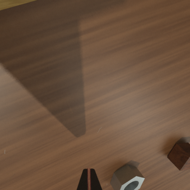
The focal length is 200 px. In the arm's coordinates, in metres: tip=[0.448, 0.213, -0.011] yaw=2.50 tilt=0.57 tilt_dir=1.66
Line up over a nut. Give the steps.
Nut: at (127, 178)
Going straight down, the gripper lands at: (74, 144)
Error right in the picture ≈ 0.052 m
Error up in the picture ≈ -0.066 m
Picture right, in the arm's axes = (cos(yaw), sin(yaw)) = (cos(2.50), sin(2.50)) = (-0.801, 0.598)
Picture up, in the arm's axes = (-sin(yaw), cos(yaw)) = (-0.598, -0.801)
Move = error right * picture right + error up * picture up = 0.052 * (-0.801, 0.598) + (-0.066) * (-0.598, -0.801) = (-0.002, 0.084) m
Goal = tip + move = (0.448, 0.213) + (-0.002, 0.084) = (0.446, 0.297) m
Length of the move = sqrt((-0.002)^2 + 0.084^2) = 0.084 m
Lined up before the move (within 0.02 m)? 0.084 >= 0.02, so no
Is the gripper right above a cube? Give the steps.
Cube: at (184, 156)
Going straight down, the gripper lands at: (74, 144)
Error right in the picture ≈ 0.130 m
Error up in the picture ≈ -0.066 m
Picture right, in the arm's axes = (cos(yaw), sin(yaw)) = (cos(2.50), sin(2.50)) = (-0.801, 0.598)
Picture up, in the arm's axes = (-sin(yaw), cos(yaw)) = (-0.598, -0.801)
Move = error right * picture right + error up * picture up = 0.130 * (-0.801, 0.598) + (-0.066) * (-0.598, -0.801) = (-0.065, 0.131) m
Goal = tip + move = (0.448, 0.213) + (-0.065, 0.131) = (0.383, 0.344) m
Length of the move = sqrt((-0.065)^2 + 0.131^2) = 0.146 m
Lined up (within 0.02 m)? 0.146 >= 0.02, so no
